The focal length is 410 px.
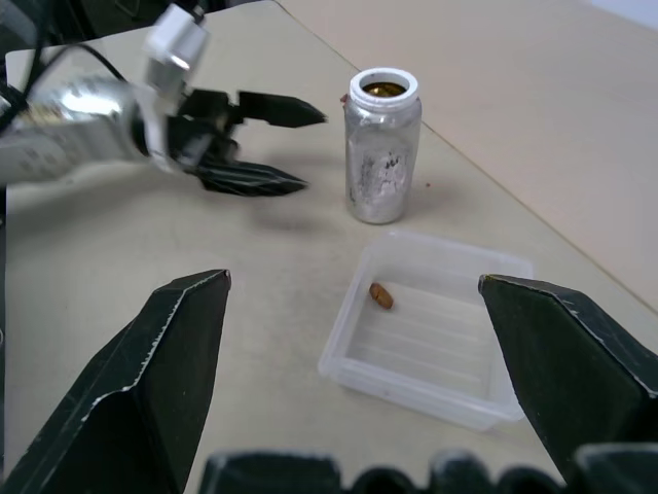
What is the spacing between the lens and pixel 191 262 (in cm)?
31.4

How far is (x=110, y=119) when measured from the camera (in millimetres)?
291

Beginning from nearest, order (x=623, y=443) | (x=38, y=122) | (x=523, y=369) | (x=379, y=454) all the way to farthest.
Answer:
1. (x=623, y=443)
2. (x=523, y=369)
3. (x=379, y=454)
4. (x=38, y=122)

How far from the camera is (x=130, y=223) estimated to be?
1.138 feet

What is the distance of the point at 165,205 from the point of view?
361 mm

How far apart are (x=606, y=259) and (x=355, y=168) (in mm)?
197

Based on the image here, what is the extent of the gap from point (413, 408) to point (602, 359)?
19.0cm

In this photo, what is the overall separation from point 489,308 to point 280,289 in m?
0.208

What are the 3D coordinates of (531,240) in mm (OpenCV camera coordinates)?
(161, -7, 312)

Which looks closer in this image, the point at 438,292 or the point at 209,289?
the point at 209,289

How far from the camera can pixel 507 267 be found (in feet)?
0.950

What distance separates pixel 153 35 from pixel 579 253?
335 mm

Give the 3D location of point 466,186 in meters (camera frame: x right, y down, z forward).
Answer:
(0.128, -0.056, 0.360)

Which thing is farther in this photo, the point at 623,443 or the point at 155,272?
the point at 155,272

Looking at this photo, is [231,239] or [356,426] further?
[231,239]

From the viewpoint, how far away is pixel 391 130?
285 mm

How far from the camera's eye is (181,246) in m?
0.326

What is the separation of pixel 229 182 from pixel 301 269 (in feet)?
0.278

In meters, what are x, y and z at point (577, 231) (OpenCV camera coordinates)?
(0.200, -0.015, 0.316)

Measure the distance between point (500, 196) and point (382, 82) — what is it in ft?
0.470

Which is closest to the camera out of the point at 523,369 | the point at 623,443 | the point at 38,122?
the point at 623,443

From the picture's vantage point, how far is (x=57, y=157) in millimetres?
313

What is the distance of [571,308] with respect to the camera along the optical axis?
0.072m
